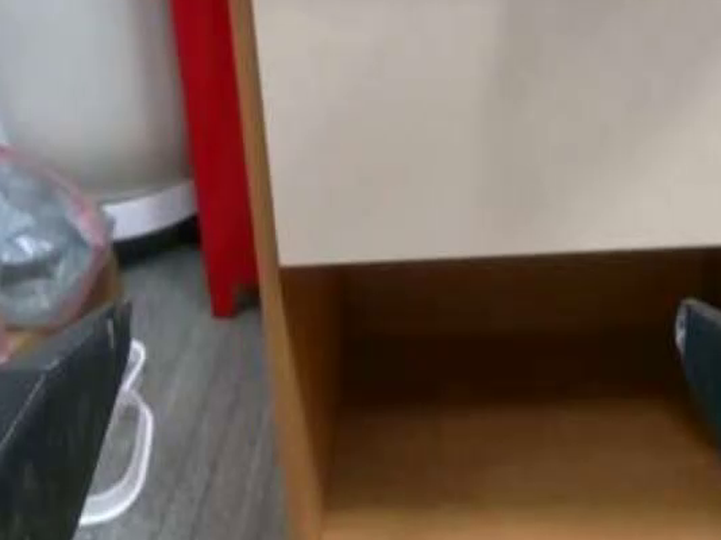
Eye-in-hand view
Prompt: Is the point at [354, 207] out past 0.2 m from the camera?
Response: yes

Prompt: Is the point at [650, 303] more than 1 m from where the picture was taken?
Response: no

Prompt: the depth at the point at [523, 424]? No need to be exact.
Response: 0.60 m

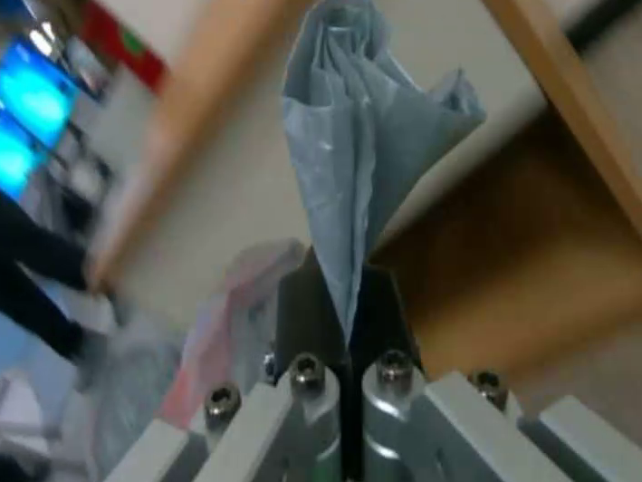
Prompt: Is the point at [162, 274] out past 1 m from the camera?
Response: no

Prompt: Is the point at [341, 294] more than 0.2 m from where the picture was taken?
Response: no

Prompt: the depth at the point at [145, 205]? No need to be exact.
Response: 0.40 m

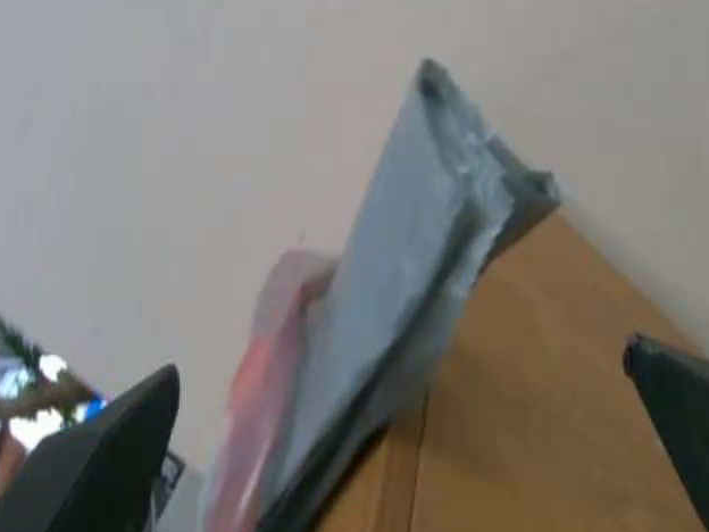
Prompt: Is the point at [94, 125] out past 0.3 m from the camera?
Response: yes

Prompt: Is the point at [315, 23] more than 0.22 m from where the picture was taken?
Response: yes

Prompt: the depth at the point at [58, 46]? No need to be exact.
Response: 0.48 m

